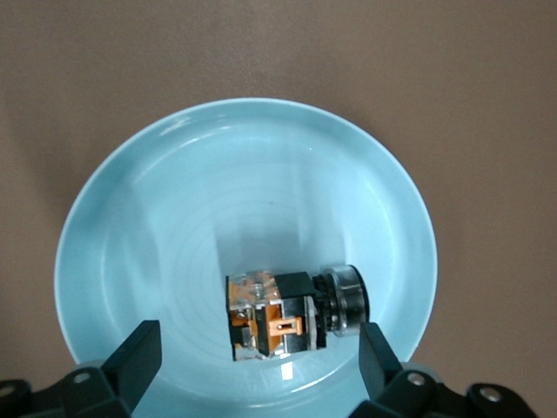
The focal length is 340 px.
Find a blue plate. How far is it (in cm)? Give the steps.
Location: (235, 186)
Edge pixels: (57, 258), (435, 258)
Size in pixels = 435 - 57 = 378 px
Actual size: about 18.1 cm
Distance from the camera = focal length * actual size / size in pixels = 340 * 18.1 / 378 = 16.3 cm
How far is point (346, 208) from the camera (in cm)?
17.7
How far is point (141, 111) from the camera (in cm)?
15.6
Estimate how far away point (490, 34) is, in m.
0.17
